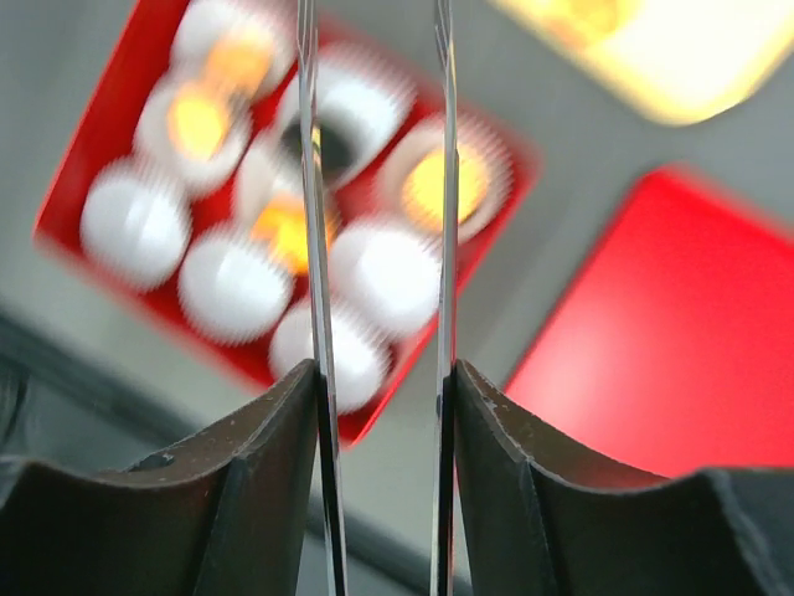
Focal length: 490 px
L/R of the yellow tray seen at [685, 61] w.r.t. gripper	Right
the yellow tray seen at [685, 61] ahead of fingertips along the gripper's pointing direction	222 mm
